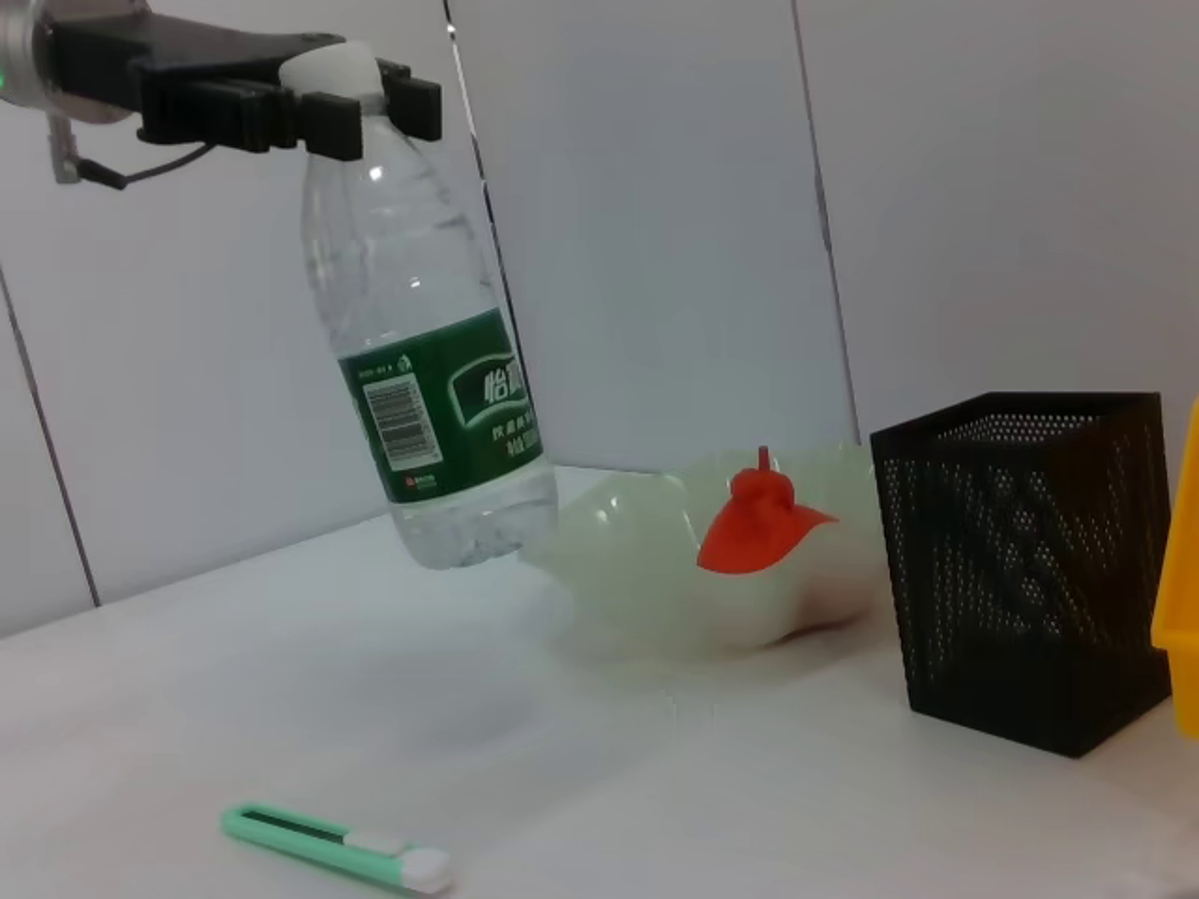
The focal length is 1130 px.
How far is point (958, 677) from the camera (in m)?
0.411
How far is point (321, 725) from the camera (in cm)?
53.6
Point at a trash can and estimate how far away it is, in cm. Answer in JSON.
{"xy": [1025, 501], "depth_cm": 36.9}
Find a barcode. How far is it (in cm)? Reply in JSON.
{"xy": [398, 403], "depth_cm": 41.1}
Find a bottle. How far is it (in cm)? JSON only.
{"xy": [398, 272], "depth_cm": 40.3}
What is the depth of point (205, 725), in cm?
56.7
